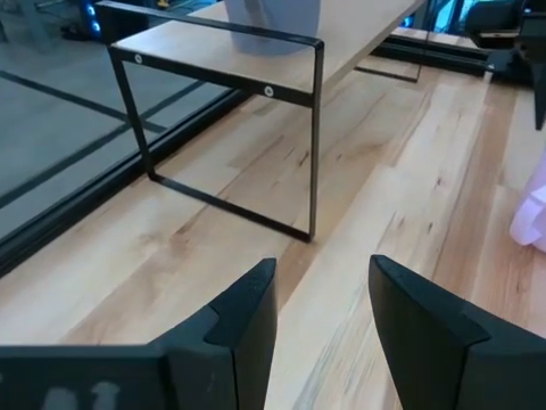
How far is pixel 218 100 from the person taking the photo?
525 mm

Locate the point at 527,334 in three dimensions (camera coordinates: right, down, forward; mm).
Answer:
(43, 22, 60)

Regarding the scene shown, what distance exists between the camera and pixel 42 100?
2418 mm

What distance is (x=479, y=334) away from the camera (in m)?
0.06

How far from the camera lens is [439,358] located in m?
0.07

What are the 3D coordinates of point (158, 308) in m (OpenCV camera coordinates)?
(-0.092, 0.083, 0.300)

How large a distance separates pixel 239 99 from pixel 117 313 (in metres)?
0.36

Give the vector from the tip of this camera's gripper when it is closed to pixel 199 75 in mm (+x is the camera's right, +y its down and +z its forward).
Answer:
(-72, -123, 186)

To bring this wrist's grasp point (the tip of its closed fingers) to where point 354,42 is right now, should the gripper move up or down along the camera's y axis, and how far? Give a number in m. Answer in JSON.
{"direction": "up", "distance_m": 0.163}

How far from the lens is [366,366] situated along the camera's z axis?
0.26 meters

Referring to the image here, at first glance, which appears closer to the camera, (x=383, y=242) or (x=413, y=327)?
(x=413, y=327)

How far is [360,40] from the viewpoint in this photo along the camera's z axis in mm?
328

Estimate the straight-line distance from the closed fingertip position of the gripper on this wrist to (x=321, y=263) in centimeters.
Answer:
22.4

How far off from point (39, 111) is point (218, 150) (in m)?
2.36

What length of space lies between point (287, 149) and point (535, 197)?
0.881ft

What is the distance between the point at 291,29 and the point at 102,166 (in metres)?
1.82

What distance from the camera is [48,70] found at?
2.79 m

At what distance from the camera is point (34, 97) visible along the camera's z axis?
2.46 meters

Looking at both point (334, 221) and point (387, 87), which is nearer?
point (334, 221)

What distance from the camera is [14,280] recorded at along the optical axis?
0.32m

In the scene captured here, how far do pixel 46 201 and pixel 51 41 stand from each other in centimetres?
224.6

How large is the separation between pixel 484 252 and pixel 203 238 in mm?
264

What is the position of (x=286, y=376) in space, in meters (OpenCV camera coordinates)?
(0.009, 0.120, 0.256)

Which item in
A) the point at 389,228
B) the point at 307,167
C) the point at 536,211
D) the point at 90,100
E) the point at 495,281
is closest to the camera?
the point at 536,211

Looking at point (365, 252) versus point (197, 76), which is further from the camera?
point (365, 252)

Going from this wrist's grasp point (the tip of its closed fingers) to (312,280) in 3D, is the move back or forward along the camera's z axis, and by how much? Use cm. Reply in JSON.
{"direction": "forward", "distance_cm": 20.6}

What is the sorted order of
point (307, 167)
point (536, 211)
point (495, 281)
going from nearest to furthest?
1. point (536, 211)
2. point (495, 281)
3. point (307, 167)
